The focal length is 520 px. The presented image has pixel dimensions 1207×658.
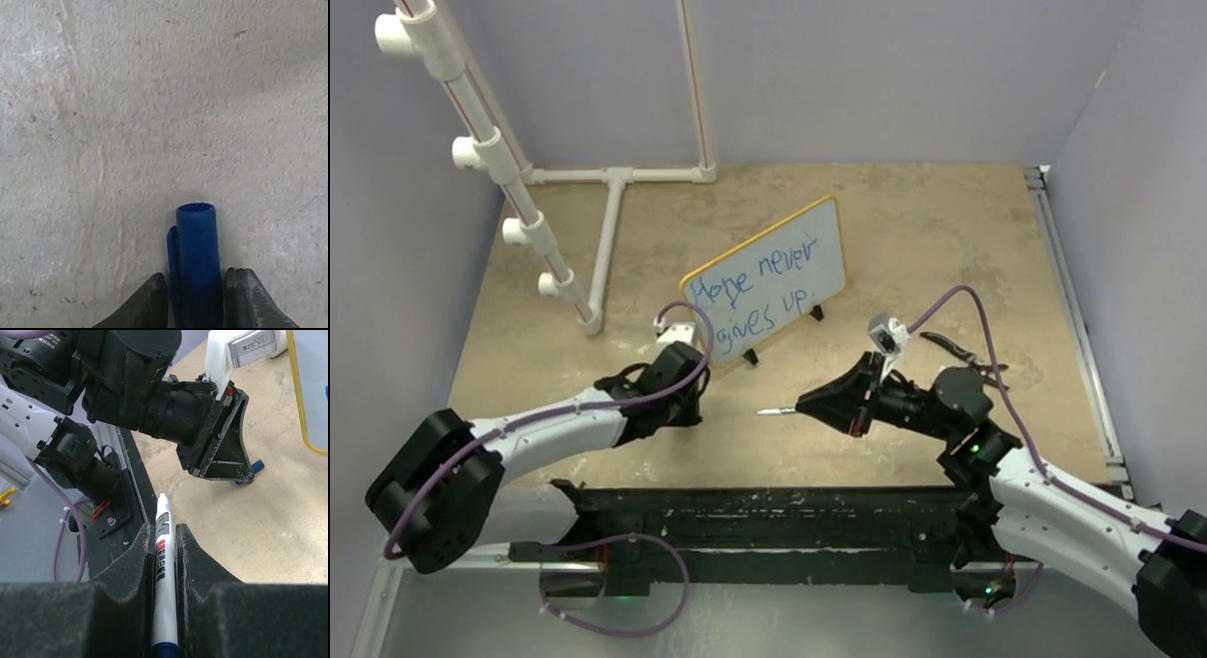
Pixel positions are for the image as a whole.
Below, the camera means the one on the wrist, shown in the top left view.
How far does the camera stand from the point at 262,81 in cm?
13.9

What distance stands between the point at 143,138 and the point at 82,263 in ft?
0.130

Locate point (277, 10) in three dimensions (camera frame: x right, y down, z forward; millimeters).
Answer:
(30, -41, 136)

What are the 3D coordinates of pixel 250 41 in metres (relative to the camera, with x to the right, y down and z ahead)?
(0.023, -0.033, 0.137)

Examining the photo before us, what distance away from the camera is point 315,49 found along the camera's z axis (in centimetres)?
13.8

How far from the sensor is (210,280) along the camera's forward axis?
0.467 ft

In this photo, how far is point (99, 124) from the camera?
14.2 cm

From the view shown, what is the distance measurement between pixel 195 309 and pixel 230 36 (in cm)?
7.5

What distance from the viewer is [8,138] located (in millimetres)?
142

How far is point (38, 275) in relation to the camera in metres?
0.150

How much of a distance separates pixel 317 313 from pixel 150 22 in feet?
0.321

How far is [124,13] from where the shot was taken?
0.136 metres

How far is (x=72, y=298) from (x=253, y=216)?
0.188 feet

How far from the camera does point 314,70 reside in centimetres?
13.9
